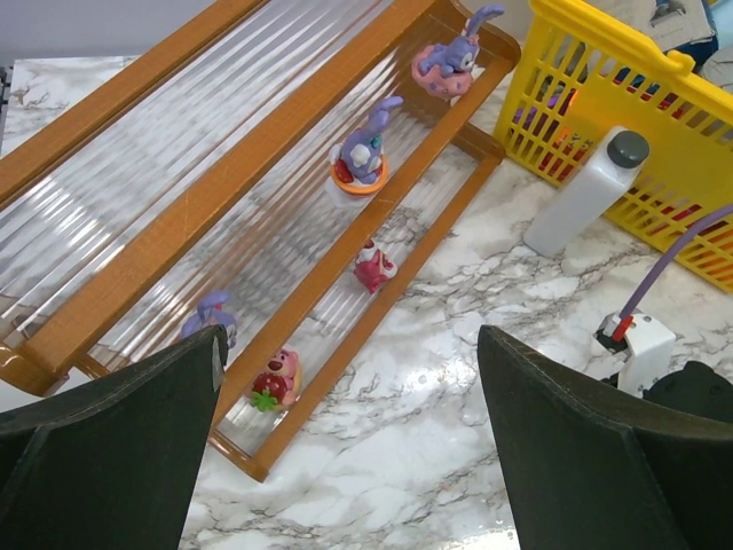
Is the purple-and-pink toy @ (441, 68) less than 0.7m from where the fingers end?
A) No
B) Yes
B) Yes
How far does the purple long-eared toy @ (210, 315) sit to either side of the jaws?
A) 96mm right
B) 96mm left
B) 96mm left
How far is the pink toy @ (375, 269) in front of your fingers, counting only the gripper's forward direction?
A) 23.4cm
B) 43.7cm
A) 23.4cm
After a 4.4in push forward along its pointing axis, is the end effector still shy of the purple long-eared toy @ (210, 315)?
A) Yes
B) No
B) No
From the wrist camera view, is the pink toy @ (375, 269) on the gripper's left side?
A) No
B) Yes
A) No
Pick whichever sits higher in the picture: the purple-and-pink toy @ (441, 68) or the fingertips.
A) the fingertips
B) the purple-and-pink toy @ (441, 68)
B) the purple-and-pink toy @ (441, 68)
